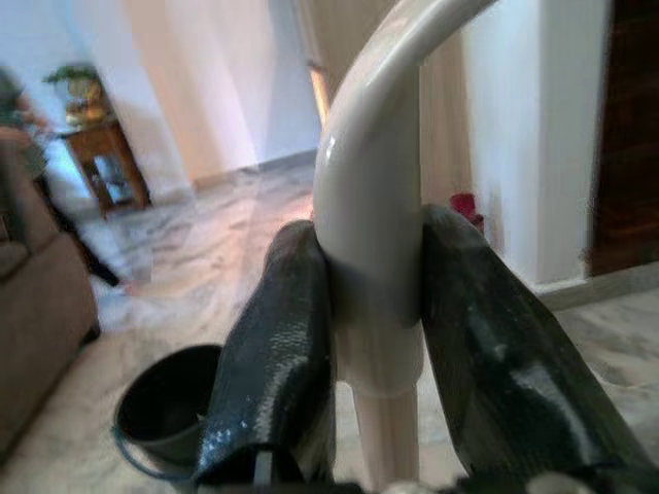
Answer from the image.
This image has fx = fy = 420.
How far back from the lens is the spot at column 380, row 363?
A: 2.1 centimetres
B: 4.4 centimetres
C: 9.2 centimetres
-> C
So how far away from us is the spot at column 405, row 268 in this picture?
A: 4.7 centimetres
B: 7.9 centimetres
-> B
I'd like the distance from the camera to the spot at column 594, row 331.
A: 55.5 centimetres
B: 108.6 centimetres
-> B
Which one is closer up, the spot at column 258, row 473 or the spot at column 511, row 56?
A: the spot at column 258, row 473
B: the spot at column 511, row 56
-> A
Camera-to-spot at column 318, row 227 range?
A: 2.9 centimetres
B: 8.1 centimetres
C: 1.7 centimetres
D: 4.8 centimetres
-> B
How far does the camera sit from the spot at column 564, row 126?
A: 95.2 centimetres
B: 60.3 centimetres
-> A
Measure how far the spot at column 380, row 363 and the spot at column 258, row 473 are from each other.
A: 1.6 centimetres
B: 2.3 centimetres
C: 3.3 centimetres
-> C
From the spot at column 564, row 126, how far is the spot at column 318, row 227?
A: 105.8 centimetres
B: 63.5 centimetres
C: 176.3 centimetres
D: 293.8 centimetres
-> A
